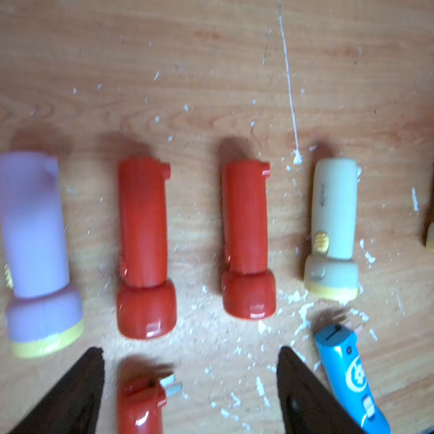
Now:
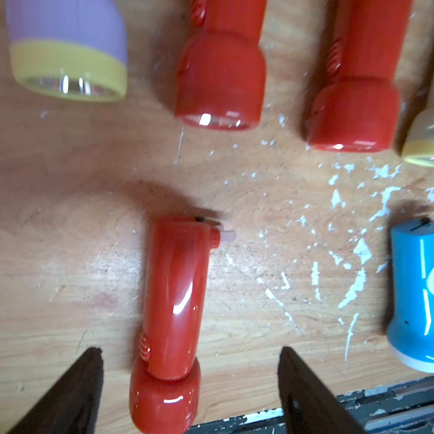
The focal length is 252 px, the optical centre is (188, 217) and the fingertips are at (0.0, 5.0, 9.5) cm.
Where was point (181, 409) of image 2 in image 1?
out of view
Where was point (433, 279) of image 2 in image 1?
[350, 378]
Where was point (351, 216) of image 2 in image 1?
[278, 335]
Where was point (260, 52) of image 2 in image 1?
[169, 285]
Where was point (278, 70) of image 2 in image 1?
[194, 259]
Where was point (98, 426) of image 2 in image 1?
out of view
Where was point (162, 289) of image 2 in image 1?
out of view
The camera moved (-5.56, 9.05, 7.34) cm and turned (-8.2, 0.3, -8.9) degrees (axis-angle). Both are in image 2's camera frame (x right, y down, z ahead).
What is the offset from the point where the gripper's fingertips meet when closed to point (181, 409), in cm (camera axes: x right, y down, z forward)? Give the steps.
Same point in image 1: out of view, so can't triangulate
Depth by eye ≈ 15.2 cm
Right of the camera ≈ -0.4 cm
Down from the camera ≈ 10.9 cm
From the fingertips = (right, down, depth) − fingertips = (-0.4, 10.9, 15.2) − (0.0, 5.0, 9.5) = (-0.4, 5.9, 5.7) cm
Between the fingers? no
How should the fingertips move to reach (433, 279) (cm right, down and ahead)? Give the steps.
Same point in image 1: (350, 378)
Lens distortion: small
Corrected for the turn = (350, 378) rotated by (8.2, -0.3, 8.9) degrees = (313, 351)
Shift in x = 313 − 433 = -120 px
Pixels from centre = 313 − 188 = 125 px
Depth = (focal length × move right − pixels from centre × move ahead) / shift = (252 × (-5.56) − 125 × 7.34) / (-120) = (-1401.12 − 917.5) / (-120) = -2318.62 / (-120) = 19.3 cm
Right of the camera ≈ 18.9 cm
Down from the camera ≈ 4.5 cm
From the fingertips = (right, down, depth) − fingertips = (18.9, 4.5, 19.3) − (0.0, 5.0, 9.5) = (18.9, -0.5, 9.8) cm
Between the fingers? no
